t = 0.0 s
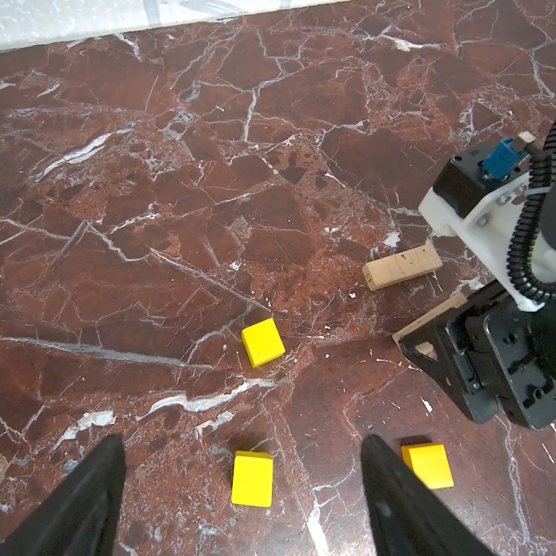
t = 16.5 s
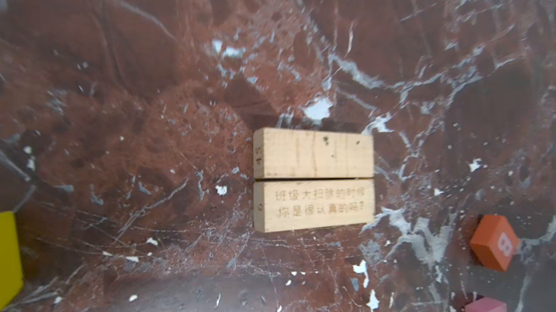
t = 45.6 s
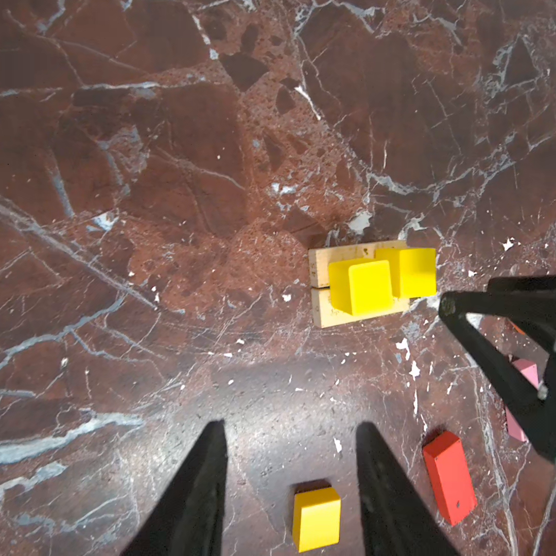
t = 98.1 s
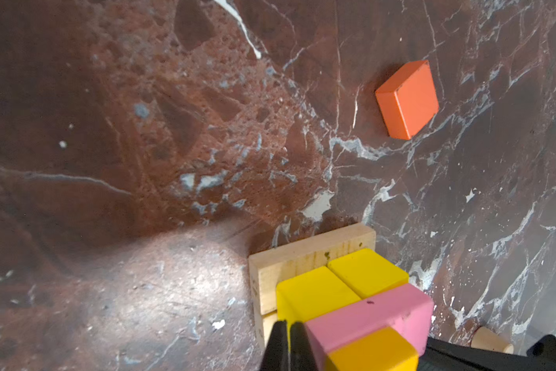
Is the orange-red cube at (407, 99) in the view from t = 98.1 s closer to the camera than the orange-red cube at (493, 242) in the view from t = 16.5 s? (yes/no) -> Yes
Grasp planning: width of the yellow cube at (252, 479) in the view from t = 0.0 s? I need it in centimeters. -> About 3.1 cm
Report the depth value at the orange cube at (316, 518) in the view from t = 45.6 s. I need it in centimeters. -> About 24.1 cm
